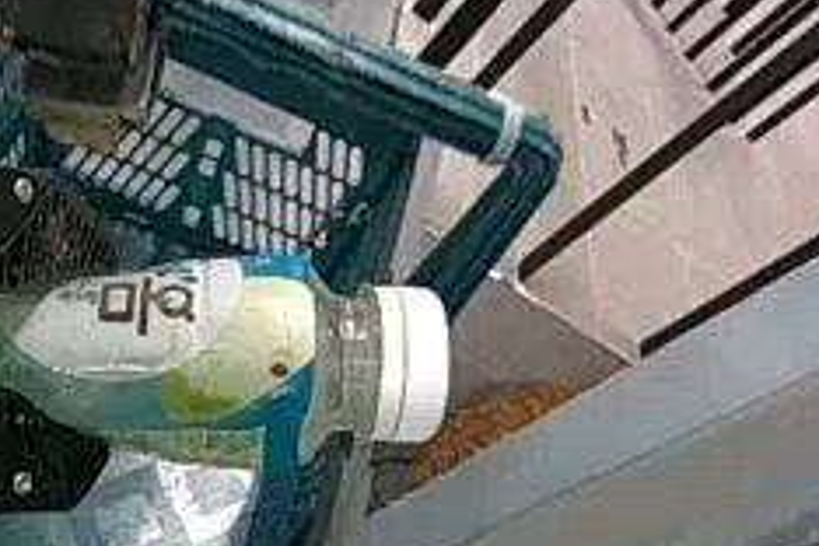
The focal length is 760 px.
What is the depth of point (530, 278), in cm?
122.1
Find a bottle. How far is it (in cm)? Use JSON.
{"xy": [204, 362], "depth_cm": 15.0}
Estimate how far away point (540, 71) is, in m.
1.830
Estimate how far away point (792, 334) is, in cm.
22.3
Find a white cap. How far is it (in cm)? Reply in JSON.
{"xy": [400, 414], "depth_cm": 16.3}
